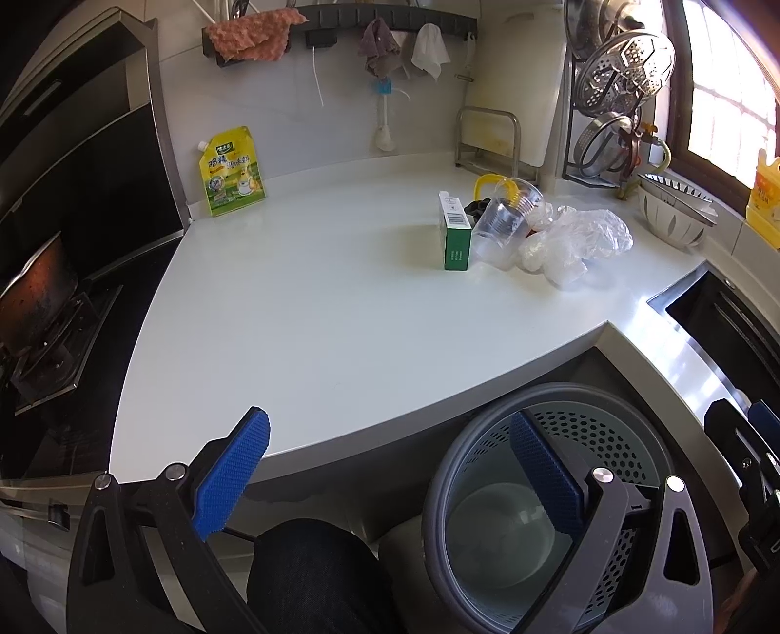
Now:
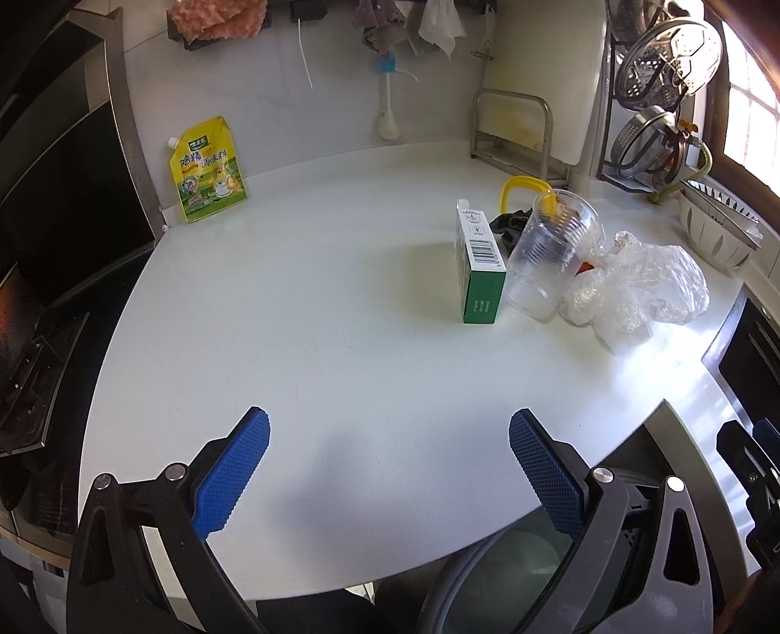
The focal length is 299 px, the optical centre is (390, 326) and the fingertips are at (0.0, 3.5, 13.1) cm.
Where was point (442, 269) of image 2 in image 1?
[428, 241]
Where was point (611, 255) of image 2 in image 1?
[554, 221]
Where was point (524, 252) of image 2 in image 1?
[486, 221]
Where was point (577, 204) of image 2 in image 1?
[526, 187]
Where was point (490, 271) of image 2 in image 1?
[460, 229]
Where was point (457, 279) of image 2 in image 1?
[440, 245]
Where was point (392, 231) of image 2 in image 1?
[390, 219]
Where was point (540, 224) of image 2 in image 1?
[500, 203]
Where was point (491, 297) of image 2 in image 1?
[462, 248]
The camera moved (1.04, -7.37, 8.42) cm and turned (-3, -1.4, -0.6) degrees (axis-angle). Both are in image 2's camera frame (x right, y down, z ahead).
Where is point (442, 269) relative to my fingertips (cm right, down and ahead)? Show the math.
Same point in image 1: (428, 241)
Lens distortion: too large to triangulate
Estimated depth ≈ 27.5 cm
Right of the camera = (x − centre x) × depth / focal length = (442 − 390) × 27.5 / 299 = 4.8 cm
Down from the camera = (y − centre y) × depth / focal length = (269 − 326) × 27.5 / 299 = -5.2 cm
From the fingertips = (right, down, depth) − fingertips = (4.8, -5.2, 27.5) − (0.0, 3.5, 13.1) = (4.8, -8.7, 14.4) cm
Between the fingers? no
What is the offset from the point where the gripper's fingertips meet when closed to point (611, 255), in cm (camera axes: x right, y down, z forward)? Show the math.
Same point in image 1: (554, 221)
Lens distortion: too large to triangulate
Estimated depth ≈ 19.8 cm
Right of the camera ≈ 18.8 cm
Down from the camera ≈ -6.0 cm
From the fingertips = (right, down, depth) − fingertips = (18.8, -6.0, 19.8) − (0.0, 3.5, 13.1) = (18.8, -9.5, 6.7) cm
Between the fingers? no
